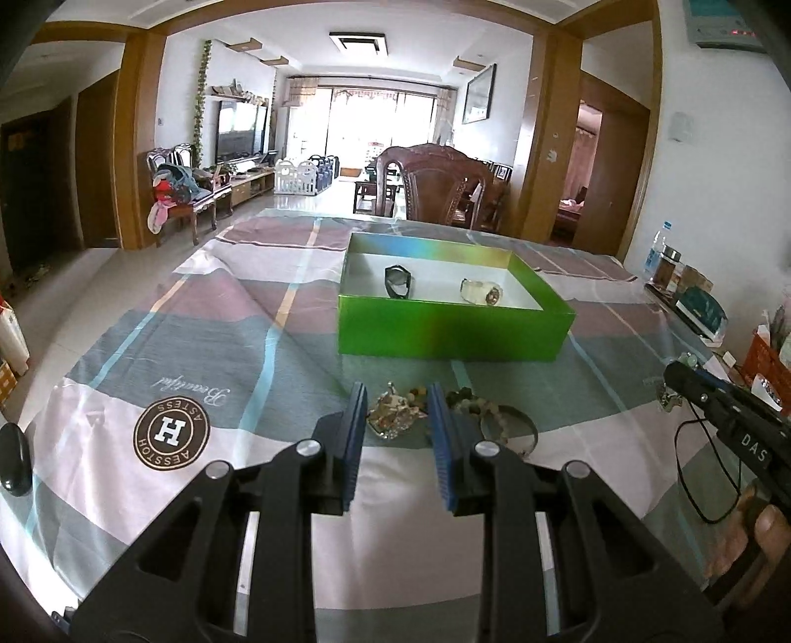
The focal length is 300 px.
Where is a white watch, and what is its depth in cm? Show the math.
Pixel: (482, 292)
Edge pixels: (459, 290), (502, 295)
Size in the image = √((502 - 459)² + (295 - 290)²) = 43 px
Real size ≈ 6.6 cm
Distance from the camera = focal length × real size / size in the image = 300 × 6.6 / 43 = 46.0 cm
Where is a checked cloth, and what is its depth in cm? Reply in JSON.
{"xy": [149, 346], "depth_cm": 27.0}
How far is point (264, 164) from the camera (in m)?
4.50
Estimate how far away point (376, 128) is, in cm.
501.1
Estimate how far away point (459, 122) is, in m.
4.56
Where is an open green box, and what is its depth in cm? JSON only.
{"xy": [445, 339], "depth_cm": 32.0}
